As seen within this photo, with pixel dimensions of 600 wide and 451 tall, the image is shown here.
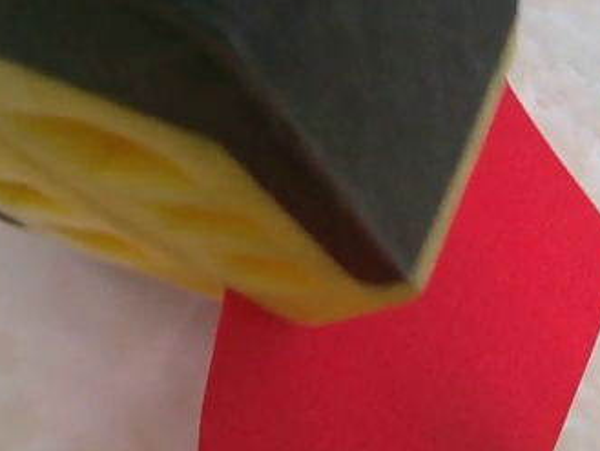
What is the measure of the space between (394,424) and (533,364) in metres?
0.044

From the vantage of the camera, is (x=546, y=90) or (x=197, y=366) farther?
(x=546, y=90)

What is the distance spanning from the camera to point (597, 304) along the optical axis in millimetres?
182

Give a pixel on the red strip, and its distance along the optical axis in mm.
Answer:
[396, 428], 136 mm

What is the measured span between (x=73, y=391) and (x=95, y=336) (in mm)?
11

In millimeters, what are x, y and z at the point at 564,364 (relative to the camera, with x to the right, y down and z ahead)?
(63, 33, 168)

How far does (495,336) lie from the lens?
15.8 cm

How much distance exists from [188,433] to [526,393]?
7.6 cm

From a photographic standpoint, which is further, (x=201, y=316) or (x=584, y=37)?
(x=584, y=37)

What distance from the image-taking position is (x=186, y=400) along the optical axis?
133 millimetres

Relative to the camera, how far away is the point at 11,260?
0.133m

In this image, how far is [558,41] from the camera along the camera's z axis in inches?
9.66

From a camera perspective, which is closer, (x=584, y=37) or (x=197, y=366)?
(x=197, y=366)

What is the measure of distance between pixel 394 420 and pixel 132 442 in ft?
0.162

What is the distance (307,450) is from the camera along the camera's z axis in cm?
12.6

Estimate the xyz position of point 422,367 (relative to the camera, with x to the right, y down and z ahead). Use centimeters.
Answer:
(2.5, 2.9, 14.5)

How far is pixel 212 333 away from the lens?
0.142m

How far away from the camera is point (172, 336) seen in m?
0.138
